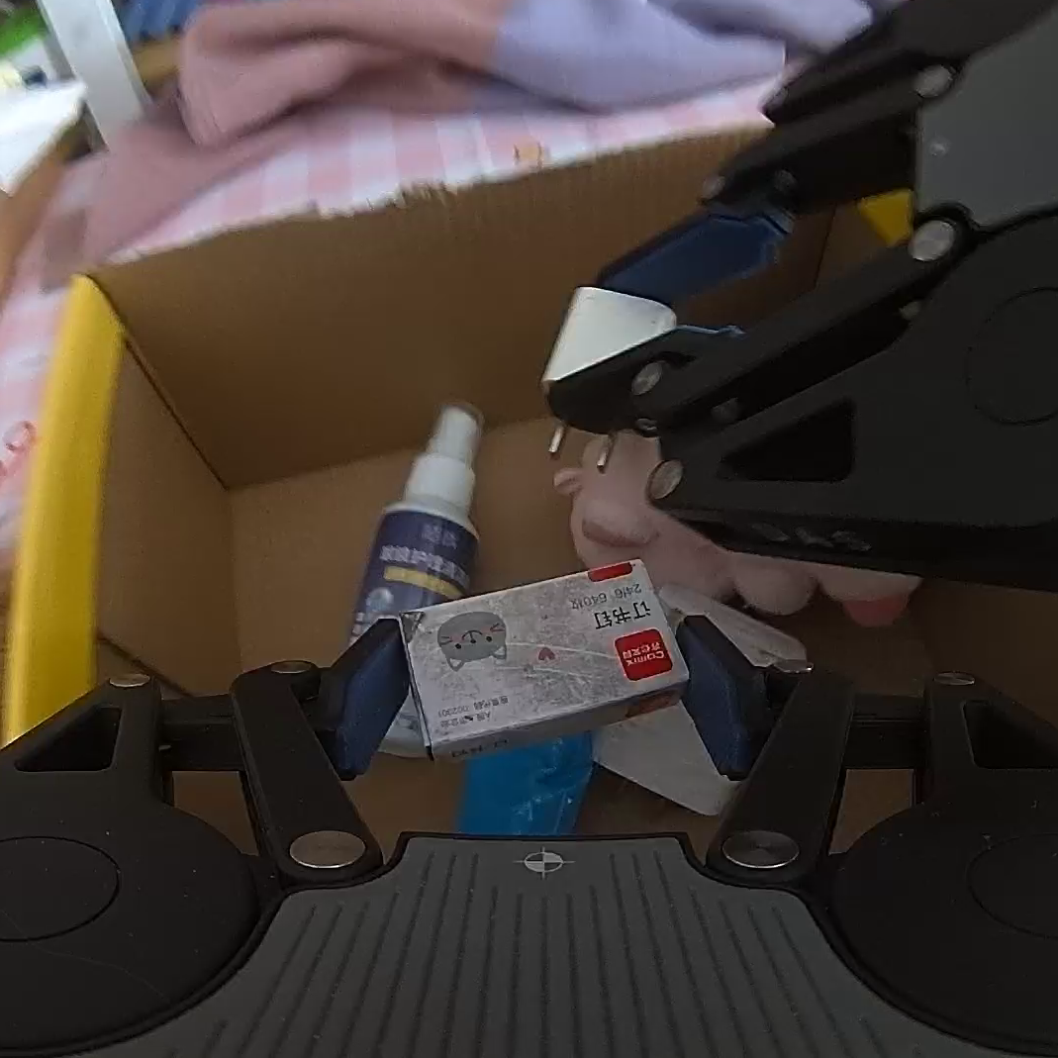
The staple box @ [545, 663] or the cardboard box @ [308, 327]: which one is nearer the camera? the staple box
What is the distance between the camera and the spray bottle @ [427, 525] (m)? 0.223 m
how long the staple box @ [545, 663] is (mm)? 51 mm
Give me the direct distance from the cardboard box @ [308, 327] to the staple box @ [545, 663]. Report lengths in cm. 13.2 cm
